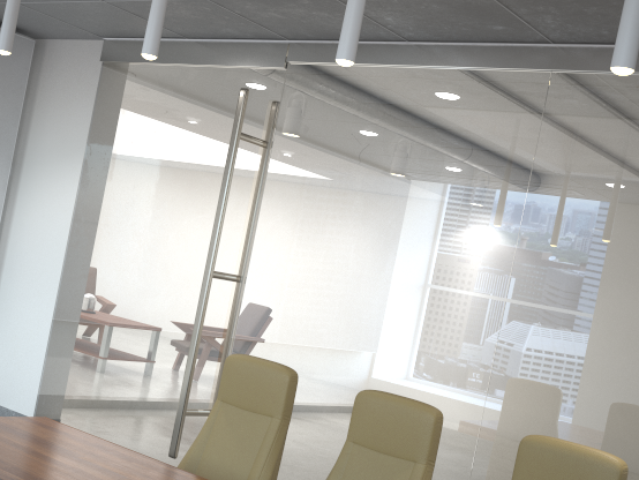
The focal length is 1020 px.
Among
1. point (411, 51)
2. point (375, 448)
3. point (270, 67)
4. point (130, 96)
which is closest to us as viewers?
point (375, 448)

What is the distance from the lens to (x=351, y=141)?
7078mm

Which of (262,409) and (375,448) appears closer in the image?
(375,448)

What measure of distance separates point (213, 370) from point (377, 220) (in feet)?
5.58

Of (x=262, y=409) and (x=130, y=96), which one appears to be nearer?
(x=262, y=409)

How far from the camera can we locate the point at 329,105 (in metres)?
7.22

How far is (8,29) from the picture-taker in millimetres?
4851

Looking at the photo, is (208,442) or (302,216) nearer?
(208,442)

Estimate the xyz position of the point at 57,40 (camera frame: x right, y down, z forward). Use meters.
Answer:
(-2.35, -1.78, 9.05)

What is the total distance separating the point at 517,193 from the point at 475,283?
60 cm

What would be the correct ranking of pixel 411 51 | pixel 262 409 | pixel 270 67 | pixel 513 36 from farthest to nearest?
1. pixel 270 67
2. pixel 411 51
3. pixel 513 36
4. pixel 262 409

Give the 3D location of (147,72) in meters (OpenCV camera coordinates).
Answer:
(-1.41, -1.37, 8.30)

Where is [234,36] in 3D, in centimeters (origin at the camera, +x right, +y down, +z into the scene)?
(-64, -152, 766)

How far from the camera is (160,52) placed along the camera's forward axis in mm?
8204

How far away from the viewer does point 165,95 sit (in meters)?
8.15

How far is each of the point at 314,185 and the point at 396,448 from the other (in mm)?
2981

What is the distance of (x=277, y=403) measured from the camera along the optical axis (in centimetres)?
494

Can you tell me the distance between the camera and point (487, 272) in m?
6.38

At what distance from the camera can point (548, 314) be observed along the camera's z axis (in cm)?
612

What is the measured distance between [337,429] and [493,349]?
1224 millimetres

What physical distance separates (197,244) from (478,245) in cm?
230

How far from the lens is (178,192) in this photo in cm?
792

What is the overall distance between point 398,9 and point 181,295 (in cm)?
283
